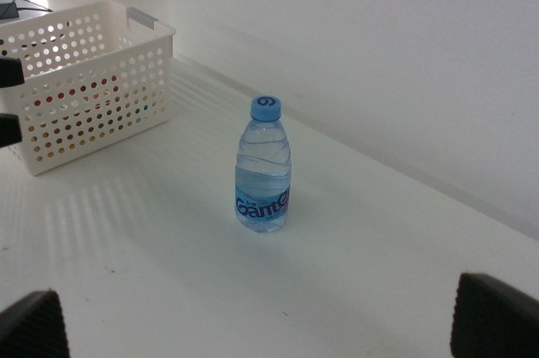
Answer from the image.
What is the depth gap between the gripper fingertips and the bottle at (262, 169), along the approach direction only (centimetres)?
42.0

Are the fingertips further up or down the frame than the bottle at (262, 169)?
down

